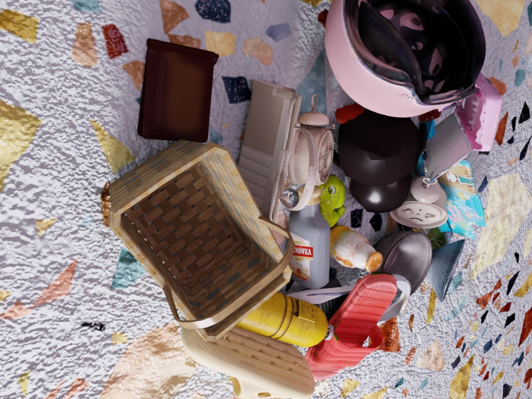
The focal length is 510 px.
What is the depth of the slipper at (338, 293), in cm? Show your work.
Edge pixels: (291, 297), (405, 278)
Actual size across the line of sight ~ 20.5 cm
Size in the image = sqrt((405 - 291)**2 + (297 - 278)**2) = 116 px
Distance = focal length * actual size / size in the image = 510 * 20.5 / 116 = 90.1 cm
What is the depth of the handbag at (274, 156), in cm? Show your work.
Edge pixels: (292, 88), (270, 220)
Actual size across the line of sight ~ 16.8 cm
Size in the image = sqrt((292 - 270)**2 + (220 - 88)**2) = 134 px
Distance = focal length * actual size / size in the image = 510 * 16.8 / 134 = 63.9 cm
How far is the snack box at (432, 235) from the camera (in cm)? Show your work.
Edge pixels: (398, 224), (439, 247)
Actual size across the line of sight ~ 9.7 cm
Size in the image = sqrt((439 - 398)**2 + (247 - 224)**2) = 47 px
Distance = focal length * actual size / size in the image = 510 * 9.7 / 47 = 105.3 cm
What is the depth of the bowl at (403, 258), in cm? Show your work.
Edge pixels: (409, 230), (410, 294)
Actual size across the line of sight ~ 12.5 cm
Size in the image = sqrt((410 - 409)**2 + (294 - 230)**2) = 64 px
Distance = focal length * actual size / size in the image = 510 * 12.5 / 64 = 99.6 cm
